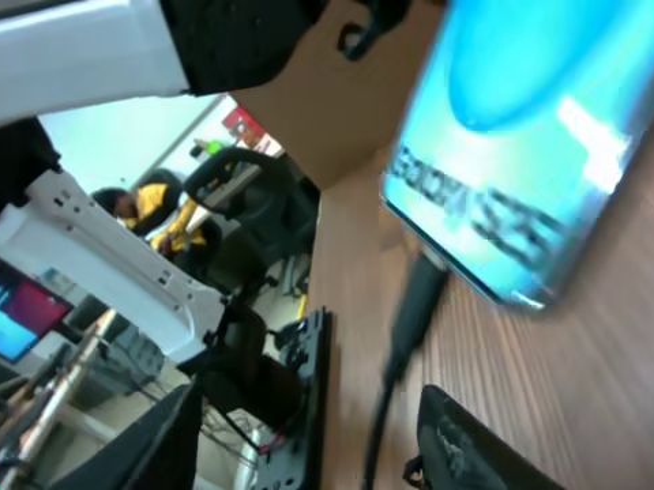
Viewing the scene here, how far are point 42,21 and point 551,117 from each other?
0.276 meters

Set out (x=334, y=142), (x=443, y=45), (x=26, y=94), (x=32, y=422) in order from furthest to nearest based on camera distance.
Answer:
1. (x=32, y=422)
2. (x=334, y=142)
3. (x=26, y=94)
4. (x=443, y=45)

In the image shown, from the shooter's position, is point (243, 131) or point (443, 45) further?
point (243, 131)

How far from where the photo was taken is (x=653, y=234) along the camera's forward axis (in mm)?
352

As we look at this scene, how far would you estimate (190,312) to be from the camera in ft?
1.298

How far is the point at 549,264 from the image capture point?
2.63 inches

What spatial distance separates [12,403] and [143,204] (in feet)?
4.066

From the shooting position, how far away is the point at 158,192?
2.533 meters

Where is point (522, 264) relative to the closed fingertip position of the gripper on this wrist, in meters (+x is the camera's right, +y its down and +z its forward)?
(0.035, -0.032, -0.024)

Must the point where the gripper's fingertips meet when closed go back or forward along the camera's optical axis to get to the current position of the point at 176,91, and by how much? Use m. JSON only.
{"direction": "forward", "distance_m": 0.156}

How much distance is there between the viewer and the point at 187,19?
0.223 meters

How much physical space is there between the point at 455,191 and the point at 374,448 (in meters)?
0.367

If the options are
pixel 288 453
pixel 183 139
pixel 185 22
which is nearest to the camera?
pixel 185 22

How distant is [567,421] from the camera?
0.307m

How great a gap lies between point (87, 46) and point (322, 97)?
58.7 centimetres

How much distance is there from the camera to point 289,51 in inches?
8.97

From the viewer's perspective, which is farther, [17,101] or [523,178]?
[17,101]

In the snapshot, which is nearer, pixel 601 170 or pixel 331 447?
pixel 601 170

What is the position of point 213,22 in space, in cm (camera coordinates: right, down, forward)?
(-5.8, -11.3, 22.1)

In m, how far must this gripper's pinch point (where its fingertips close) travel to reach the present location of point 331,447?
0.386

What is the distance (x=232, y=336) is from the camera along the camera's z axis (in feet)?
1.369

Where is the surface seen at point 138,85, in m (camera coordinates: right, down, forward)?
(-0.110, -0.093, 0.252)

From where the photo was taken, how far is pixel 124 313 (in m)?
0.390

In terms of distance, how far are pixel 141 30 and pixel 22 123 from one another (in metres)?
0.174

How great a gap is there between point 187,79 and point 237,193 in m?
1.849

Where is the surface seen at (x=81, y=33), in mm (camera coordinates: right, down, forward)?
(-137, -118, 238)

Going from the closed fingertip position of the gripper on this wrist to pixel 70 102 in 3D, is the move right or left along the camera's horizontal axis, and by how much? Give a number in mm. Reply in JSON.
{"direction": "left", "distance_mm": 157}
